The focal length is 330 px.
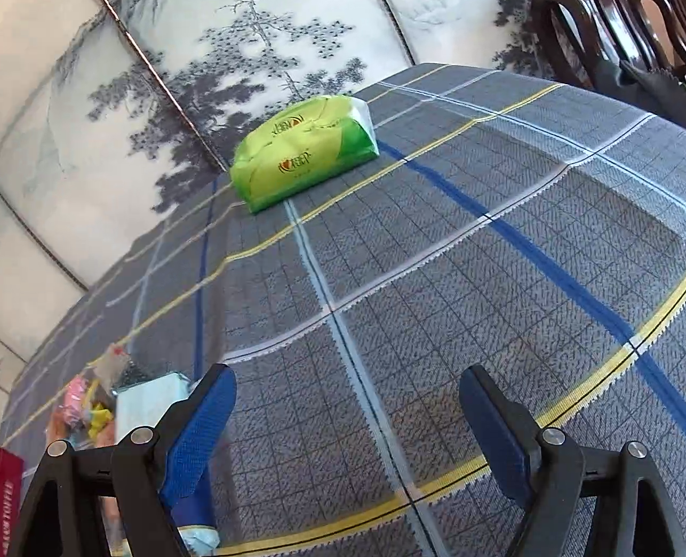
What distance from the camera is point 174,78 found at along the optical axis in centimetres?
47.9

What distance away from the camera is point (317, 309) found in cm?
18.7

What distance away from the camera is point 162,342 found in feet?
0.801

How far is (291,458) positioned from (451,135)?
26.7 cm

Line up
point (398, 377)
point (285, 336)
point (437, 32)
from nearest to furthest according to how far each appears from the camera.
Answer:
point (398, 377) < point (285, 336) < point (437, 32)

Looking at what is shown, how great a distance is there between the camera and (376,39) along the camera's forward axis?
1.902ft

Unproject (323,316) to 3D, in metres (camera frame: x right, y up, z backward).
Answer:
(-0.011, -0.021, -0.183)

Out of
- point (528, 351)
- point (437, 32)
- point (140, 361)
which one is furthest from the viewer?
point (437, 32)

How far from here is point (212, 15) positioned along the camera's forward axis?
435 mm

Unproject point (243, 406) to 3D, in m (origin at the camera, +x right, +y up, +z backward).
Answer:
(-0.053, -0.068, -0.161)

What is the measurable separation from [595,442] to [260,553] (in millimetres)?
141

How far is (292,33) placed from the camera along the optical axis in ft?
1.694

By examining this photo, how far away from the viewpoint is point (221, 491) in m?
0.131

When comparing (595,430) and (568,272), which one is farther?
(568,272)

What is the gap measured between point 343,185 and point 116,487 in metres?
0.263

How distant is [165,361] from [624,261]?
303mm

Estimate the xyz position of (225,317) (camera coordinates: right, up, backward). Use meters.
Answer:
(-0.083, -0.028, -0.221)

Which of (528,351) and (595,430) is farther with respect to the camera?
(528,351)

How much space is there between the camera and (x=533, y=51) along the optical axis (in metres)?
0.656

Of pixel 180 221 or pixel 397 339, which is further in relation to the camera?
pixel 180 221

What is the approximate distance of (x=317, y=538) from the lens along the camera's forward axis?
100 mm

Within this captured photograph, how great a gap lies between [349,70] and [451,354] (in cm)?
67.1

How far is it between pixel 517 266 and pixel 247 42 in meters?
0.632
